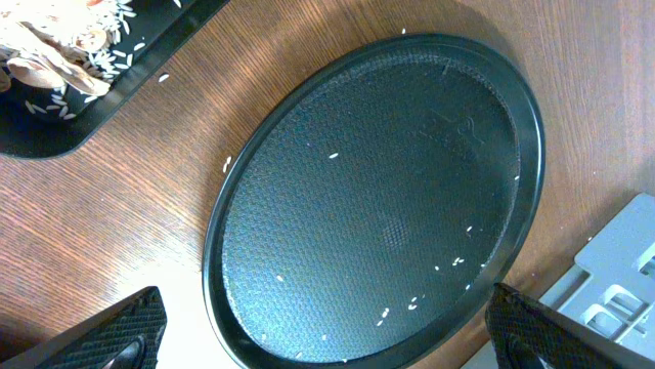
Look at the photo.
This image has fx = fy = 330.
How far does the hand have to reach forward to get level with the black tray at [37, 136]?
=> 9.1 centimeters.
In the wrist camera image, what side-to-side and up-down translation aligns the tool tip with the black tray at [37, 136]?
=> 14.9 centimeters to the left, 2.0 centimeters up.
